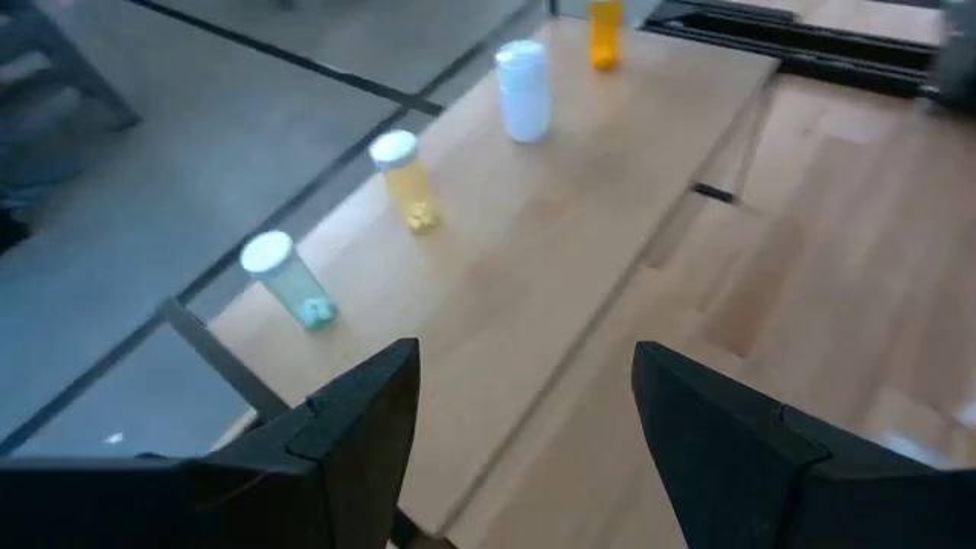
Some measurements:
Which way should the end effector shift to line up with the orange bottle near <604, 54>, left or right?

right

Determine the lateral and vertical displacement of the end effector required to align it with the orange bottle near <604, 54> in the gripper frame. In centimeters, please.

right: 7.8 cm and up: 8.9 cm

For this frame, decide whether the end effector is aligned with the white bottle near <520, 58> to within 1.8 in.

nope

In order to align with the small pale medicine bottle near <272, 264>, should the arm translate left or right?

left

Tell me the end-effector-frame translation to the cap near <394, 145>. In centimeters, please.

left: 6.5 cm, up: 3.1 cm and forward: 19.0 cm

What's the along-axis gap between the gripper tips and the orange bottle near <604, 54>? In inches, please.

12.8 in

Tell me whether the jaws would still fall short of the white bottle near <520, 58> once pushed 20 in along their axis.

nope

